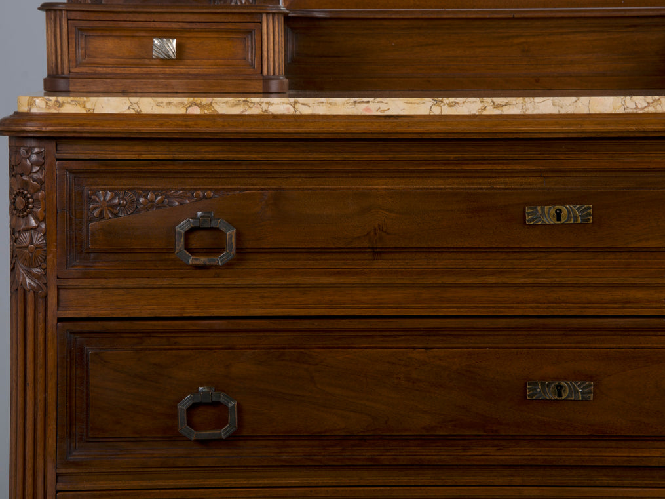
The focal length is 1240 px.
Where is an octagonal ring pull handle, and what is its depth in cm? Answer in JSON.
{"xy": [205, 224], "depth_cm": 129.7}
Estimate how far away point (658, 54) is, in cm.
159.8
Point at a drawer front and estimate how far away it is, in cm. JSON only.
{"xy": [189, 47], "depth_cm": 140.2}
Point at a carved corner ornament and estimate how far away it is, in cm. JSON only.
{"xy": [28, 219], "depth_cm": 129.2}
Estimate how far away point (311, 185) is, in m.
1.304
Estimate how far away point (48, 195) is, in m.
1.289
